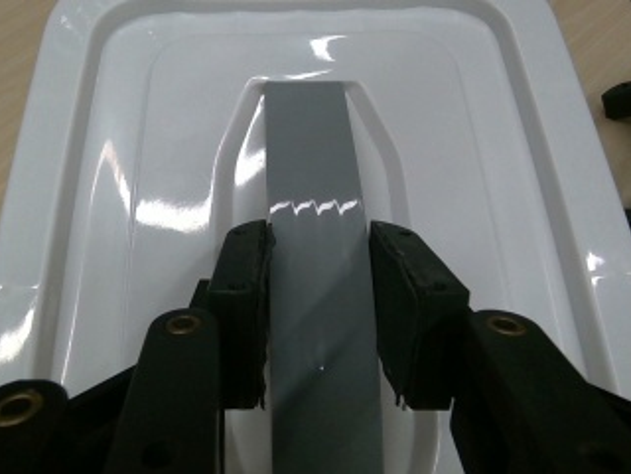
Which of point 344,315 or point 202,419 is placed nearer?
point 202,419

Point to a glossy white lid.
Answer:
(160, 178)

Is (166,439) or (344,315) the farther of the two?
(344,315)

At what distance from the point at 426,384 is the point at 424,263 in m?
0.023

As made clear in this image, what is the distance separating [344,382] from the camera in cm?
9.3

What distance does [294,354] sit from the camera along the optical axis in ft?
0.306

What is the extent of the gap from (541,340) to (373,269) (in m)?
0.041

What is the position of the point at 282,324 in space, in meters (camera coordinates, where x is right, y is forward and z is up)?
(-0.007, 0.095, -0.020)

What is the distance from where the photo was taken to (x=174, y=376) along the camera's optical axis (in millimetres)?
58

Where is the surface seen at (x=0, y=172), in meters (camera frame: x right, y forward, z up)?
(-0.200, 0.255, 0.041)

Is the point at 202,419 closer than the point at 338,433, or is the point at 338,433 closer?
the point at 202,419

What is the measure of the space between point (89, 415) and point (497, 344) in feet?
0.205

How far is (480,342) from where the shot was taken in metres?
0.069

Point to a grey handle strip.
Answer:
(308,168)

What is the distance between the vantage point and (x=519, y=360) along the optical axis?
65 mm

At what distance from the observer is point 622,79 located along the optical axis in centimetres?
31.7

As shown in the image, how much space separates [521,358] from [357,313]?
40 millimetres

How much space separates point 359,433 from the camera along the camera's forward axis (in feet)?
0.293

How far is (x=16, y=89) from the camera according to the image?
0.905 ft
